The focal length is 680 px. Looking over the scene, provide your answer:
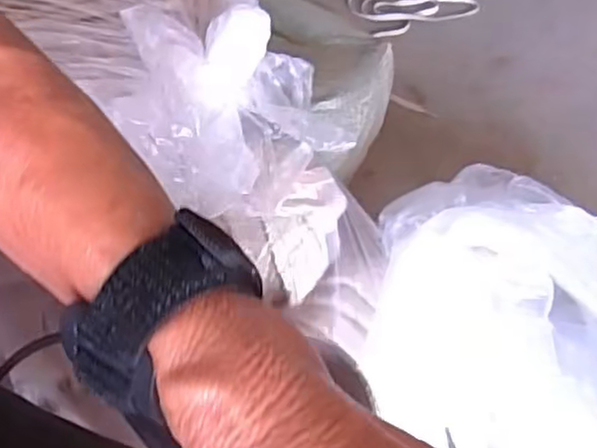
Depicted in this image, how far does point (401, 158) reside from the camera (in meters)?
0.84

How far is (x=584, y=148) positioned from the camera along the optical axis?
2.825 feet

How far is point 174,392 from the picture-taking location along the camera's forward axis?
163 mm

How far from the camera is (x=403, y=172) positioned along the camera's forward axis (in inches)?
32.93

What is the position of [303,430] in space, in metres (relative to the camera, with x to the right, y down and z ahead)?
(0.000, 0.048, 0.158)

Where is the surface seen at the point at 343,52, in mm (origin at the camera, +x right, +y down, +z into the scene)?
(40, -166, 664)

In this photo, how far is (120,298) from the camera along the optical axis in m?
0.17

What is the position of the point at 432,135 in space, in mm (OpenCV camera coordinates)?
(160, -109, 859)

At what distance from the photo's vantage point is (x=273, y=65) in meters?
0.51

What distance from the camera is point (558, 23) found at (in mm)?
957

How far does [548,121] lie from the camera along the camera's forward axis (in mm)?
873

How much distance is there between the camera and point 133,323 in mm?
167
